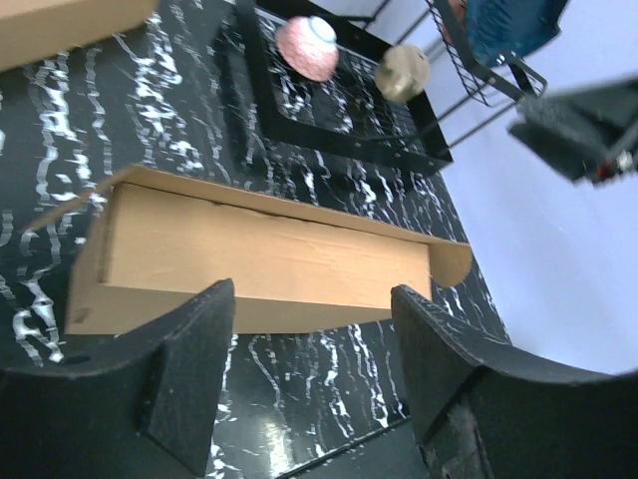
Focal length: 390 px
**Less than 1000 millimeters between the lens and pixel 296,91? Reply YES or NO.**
YES.

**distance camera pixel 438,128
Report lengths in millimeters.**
Roughly 782 millimeters.

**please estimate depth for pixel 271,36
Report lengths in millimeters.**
Roughly 682 millimeters.

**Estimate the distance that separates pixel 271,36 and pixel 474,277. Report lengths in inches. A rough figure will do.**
Roughly 23 inches.

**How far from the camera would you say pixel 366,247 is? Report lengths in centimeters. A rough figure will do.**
Roughly 31 centimeters.

